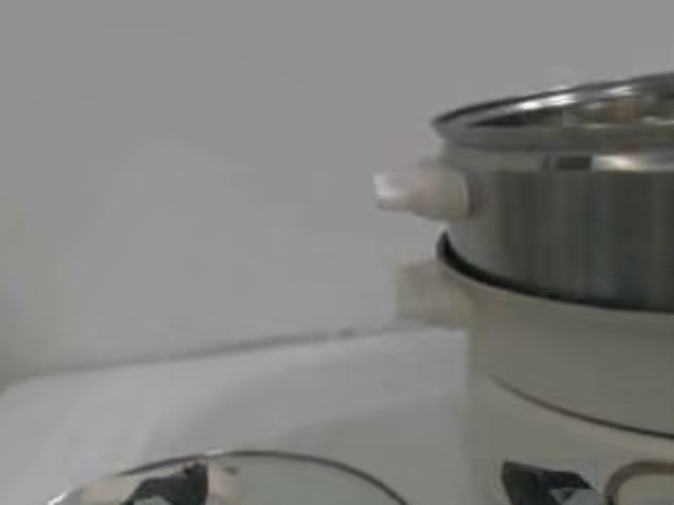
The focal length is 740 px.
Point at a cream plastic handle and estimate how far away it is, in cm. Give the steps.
Pixel: (434, 300)
Edge pixels: (429, 323), (441, 264)
Size in the image = sqrt((441 - 429)^2 + (323 - 264)^2) = 60 px
True size: about 3.5 cm
Distance = focal length * true size / size in the image = 740 * 3.5 / 60 = 43.2 cm
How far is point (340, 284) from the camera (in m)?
0.716
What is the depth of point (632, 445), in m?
0.317
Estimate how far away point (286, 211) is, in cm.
69.4
